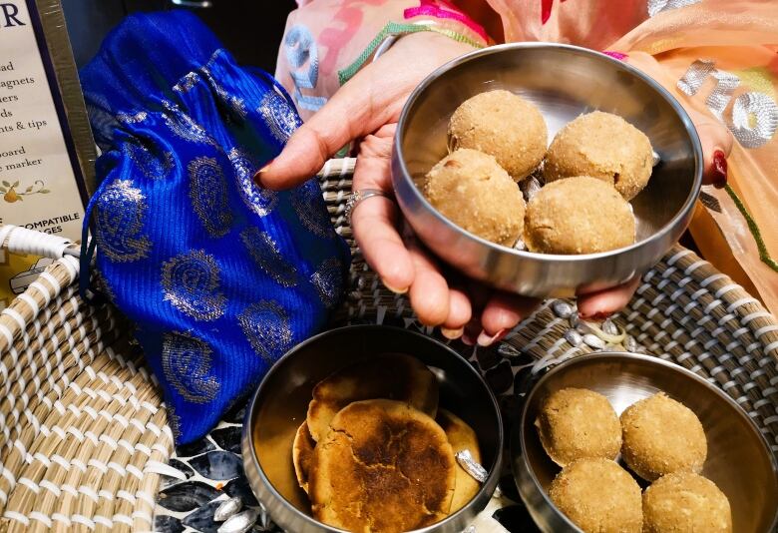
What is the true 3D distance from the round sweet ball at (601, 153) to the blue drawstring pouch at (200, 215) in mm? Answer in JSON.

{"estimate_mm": 179}

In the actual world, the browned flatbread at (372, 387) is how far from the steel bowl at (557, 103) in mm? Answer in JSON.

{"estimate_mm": 159}

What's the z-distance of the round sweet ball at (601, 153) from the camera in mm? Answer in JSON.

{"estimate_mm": 419}

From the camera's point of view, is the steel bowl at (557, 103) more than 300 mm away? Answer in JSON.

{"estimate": true}

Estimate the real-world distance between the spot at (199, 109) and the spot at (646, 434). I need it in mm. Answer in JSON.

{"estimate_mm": 252}

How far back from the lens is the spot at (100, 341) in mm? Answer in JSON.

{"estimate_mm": 478}

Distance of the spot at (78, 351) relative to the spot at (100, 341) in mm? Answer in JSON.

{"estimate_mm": 15}

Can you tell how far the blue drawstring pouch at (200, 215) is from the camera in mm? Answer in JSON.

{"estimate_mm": 448}

